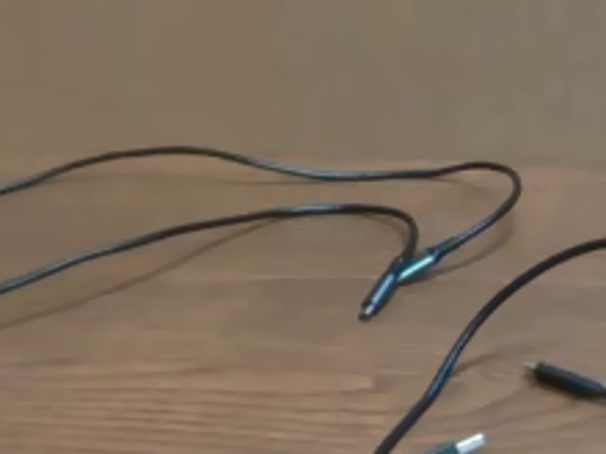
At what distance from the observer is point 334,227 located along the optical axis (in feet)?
1.80

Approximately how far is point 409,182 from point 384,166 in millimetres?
42

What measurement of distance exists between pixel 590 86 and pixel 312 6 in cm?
19.1

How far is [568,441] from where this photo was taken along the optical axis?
35.2 centimetres

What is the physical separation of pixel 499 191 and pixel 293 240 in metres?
0.14

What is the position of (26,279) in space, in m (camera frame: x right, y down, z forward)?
(-0.151, 0.030, 0.521)

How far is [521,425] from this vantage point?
0.37 meters

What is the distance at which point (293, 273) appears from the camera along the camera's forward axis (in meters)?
0.50

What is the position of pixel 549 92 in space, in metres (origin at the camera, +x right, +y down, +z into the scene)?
(0.166, -0.090, 0.586)

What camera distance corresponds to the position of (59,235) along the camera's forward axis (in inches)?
22.64

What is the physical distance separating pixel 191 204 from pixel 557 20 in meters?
0.27

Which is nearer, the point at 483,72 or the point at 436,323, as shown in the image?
the point at 436,323

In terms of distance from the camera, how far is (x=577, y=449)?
0.35 meters

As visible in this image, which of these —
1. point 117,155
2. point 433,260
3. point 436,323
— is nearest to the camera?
point 436,323

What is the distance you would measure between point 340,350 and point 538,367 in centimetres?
9.6

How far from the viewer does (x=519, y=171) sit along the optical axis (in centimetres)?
59.8

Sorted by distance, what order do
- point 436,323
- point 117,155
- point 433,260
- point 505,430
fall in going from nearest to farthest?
point 505,430, point 436,323, point 433,260, point 117,155

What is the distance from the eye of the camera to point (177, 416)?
397 mm

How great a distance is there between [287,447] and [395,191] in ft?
0.83

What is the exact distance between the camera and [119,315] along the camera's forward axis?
1.577 ft

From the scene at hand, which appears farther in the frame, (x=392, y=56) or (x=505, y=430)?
(x=392, y=56)

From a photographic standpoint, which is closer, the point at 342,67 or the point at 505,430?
the point at 505,430

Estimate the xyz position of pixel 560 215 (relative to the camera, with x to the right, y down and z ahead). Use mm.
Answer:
(158, -7, 533)
